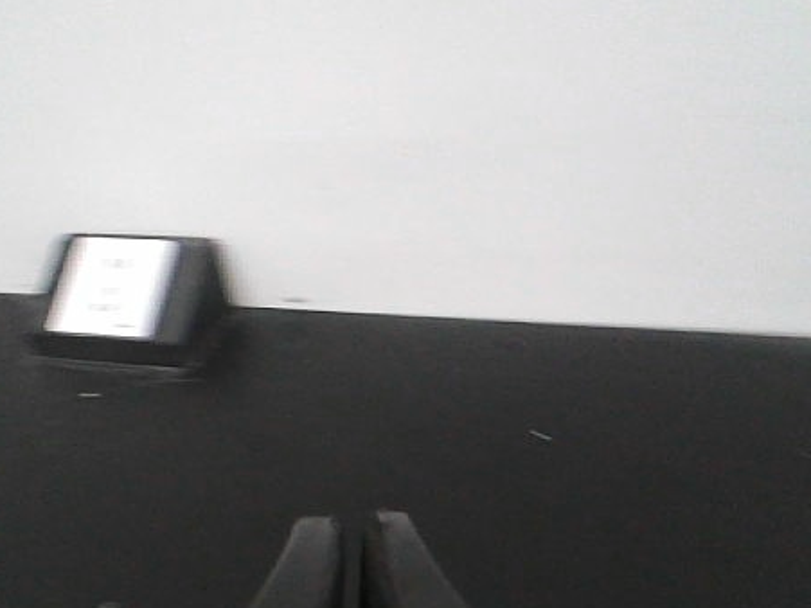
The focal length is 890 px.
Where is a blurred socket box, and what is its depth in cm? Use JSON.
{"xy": [121, 295], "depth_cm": 72.9}
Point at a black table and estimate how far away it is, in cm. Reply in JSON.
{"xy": [639, 497], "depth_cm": 53.8}
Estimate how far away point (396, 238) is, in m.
0.690
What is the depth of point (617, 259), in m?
0.646
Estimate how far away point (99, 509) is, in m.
0.594
